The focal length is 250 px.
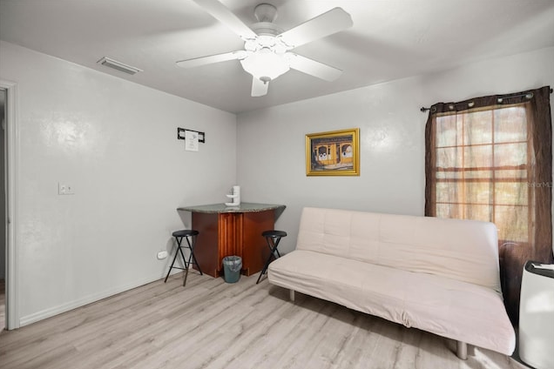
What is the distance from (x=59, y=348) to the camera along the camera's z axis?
190 centimetres

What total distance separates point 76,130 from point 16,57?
0.68 meters

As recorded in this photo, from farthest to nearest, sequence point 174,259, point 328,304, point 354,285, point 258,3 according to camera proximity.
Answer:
point 174,259 → point 328,304 → point 354,285 → point 258,3

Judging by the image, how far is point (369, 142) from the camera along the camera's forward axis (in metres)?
3.00

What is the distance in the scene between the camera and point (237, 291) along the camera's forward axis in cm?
285

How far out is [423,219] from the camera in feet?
8.01

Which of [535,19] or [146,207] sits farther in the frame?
[146,207]

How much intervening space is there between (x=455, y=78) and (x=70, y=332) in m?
4.17

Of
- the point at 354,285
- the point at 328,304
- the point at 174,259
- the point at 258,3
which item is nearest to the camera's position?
the point at 258,3

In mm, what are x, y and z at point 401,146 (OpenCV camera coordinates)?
(1373, -418, 2796)

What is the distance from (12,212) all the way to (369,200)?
3.43 m

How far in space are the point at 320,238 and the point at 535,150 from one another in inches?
80.7

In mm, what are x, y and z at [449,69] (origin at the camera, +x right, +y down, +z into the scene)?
(1720, -1152, 2529)

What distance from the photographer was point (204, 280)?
3151 mm

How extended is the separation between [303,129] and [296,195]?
931 millimetres

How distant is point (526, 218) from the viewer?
2169 mm

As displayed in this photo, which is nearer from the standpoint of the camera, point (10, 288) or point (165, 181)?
point (10, 288)

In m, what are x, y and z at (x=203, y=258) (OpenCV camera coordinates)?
(-0.98, 0.98, 3.36)

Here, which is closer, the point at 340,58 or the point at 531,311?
the point at 531,311

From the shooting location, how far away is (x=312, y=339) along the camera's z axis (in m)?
1.99

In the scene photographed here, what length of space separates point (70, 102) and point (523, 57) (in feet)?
13.6

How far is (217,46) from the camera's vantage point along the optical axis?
209 centimetres

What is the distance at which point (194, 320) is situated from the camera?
7.44 ft
